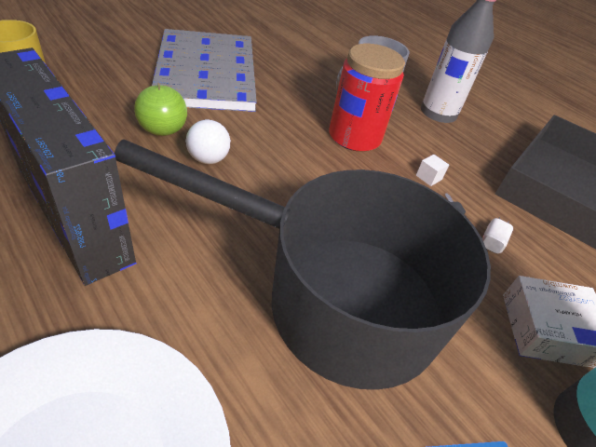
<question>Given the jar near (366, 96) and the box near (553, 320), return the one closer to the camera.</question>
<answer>box</answer>
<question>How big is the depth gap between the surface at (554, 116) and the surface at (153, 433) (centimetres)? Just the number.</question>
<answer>39.1</answer>
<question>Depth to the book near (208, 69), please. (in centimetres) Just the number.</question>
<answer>78.5</answer>
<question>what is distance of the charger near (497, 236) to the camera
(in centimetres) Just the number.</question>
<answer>57.4</answer>
